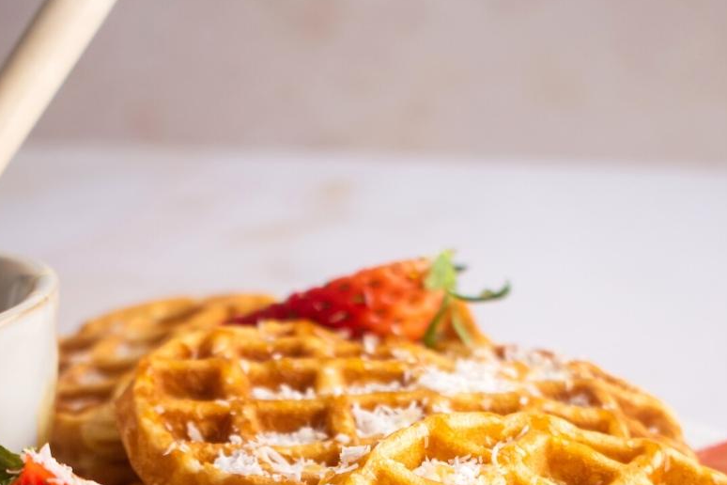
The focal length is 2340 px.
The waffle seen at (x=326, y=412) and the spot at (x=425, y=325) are 6.6 cm apart.
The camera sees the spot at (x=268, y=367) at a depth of 48.1 cm.
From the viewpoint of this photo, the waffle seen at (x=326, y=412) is 45.6 cm away.
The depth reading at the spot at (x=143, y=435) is 44.3 cm.
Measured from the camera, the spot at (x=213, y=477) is 42.6 cm away.
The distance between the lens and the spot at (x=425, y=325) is 51.5 cm.
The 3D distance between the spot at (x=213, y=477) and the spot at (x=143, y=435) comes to 2.4 cm.
